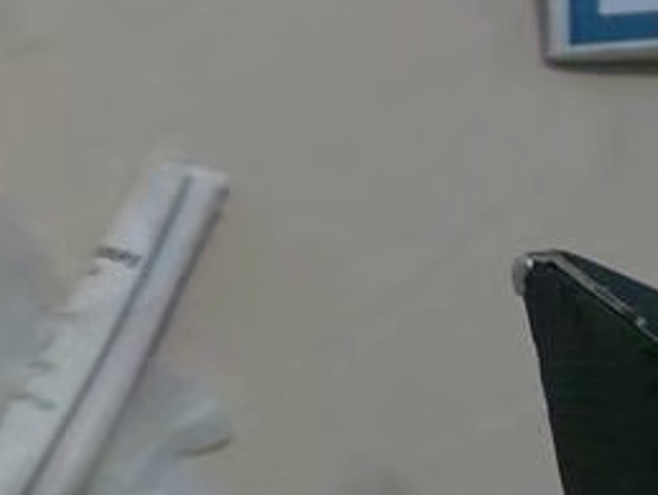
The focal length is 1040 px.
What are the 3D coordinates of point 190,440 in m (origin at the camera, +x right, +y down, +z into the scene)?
(-0.035, 0.048, 0.264)

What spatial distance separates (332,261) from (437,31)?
8.5 cm

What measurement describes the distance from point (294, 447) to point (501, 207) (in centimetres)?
8.7

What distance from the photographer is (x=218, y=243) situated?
0.29m

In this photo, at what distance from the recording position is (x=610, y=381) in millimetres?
100

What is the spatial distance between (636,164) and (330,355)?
99mm

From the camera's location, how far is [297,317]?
28.0 centimetres

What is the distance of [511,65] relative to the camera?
316mm

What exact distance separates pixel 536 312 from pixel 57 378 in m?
0.17

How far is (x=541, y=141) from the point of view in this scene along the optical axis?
0.30 meters

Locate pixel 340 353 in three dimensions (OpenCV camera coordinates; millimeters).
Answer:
(2, 27, 276)

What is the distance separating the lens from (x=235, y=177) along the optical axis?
30.2 centimetres

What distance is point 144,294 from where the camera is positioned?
27.9 centimetres

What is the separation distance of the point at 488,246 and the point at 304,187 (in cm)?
5.3

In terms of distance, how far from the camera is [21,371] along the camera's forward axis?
272 mm

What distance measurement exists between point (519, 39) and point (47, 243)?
153 mm

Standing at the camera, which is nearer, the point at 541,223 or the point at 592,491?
the point at 592,491

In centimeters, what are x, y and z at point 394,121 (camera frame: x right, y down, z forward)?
(1.8, -3.7, 30.9)

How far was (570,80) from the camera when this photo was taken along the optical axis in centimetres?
31.2

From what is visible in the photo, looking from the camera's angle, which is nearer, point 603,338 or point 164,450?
point 603,338
